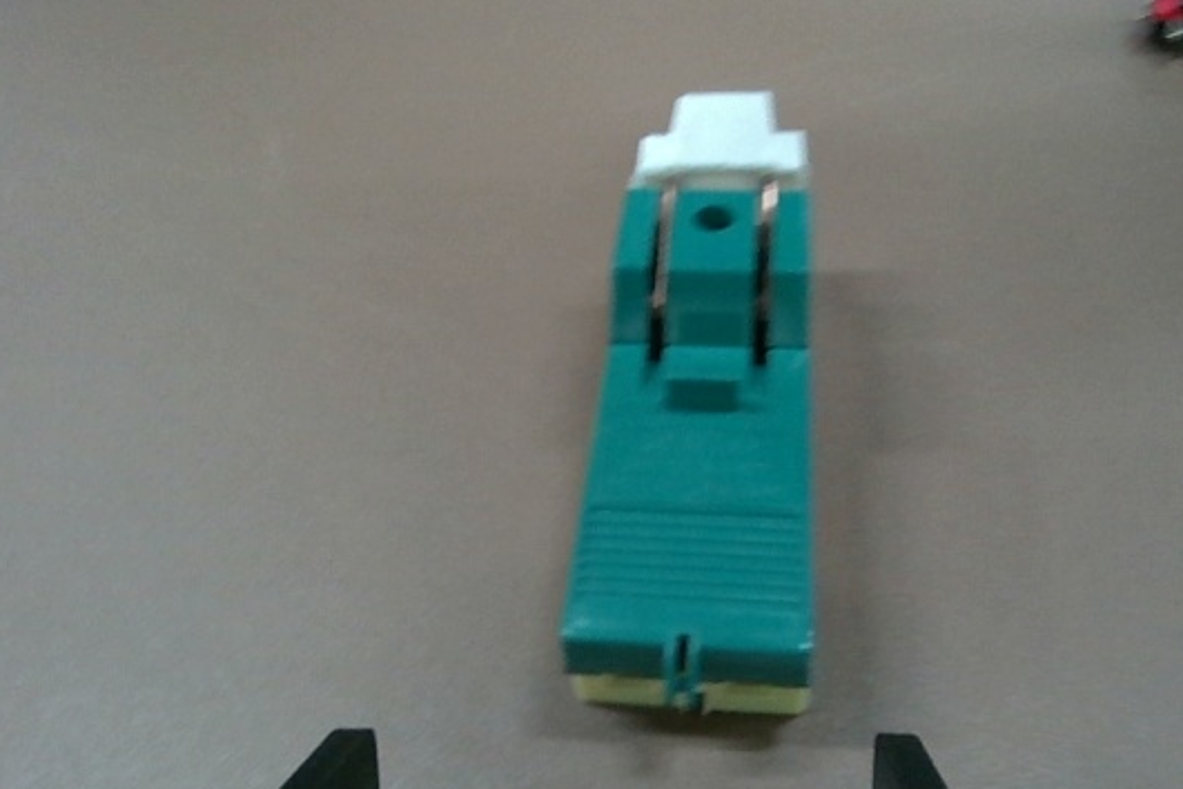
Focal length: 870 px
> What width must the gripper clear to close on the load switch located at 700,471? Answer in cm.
~4.3 centimetres
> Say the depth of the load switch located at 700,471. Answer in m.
~0.164 metres
